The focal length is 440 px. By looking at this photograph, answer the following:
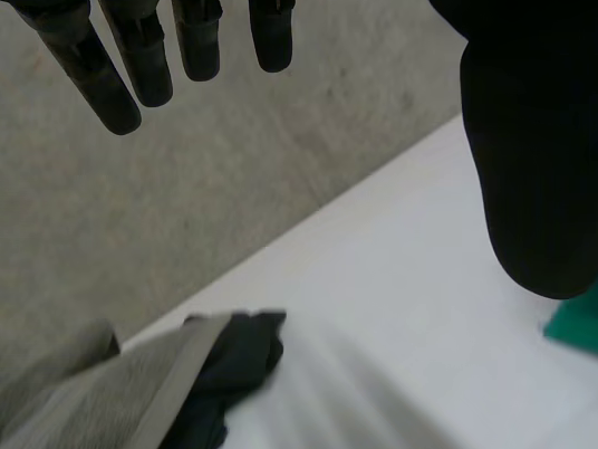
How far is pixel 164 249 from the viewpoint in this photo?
686mm

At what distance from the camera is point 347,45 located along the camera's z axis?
2.296 ft

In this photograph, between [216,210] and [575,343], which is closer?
[575,343]

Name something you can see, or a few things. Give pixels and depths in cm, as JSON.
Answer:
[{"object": "dark cloth", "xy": [233, 370], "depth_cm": 34.1}]

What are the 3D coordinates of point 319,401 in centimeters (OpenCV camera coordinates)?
(1.5, 13.0, 32.0)

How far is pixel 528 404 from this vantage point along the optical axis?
0.241 metres

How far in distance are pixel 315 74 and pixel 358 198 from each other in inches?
8.27

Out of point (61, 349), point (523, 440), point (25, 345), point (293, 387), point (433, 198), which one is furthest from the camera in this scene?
point (25, 345)

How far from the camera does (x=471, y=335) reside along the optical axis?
30.7cm

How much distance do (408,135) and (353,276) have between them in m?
0.391

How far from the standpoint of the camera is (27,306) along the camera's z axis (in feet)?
2.117

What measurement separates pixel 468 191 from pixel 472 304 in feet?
0.632

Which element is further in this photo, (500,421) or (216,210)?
(216,210)

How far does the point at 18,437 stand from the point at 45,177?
16.89 inches

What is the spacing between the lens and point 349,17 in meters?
0.690

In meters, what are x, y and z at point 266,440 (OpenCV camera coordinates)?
(-0.024, 0.155, 0.309)

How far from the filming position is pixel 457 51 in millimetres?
755

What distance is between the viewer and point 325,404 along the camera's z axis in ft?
1.034
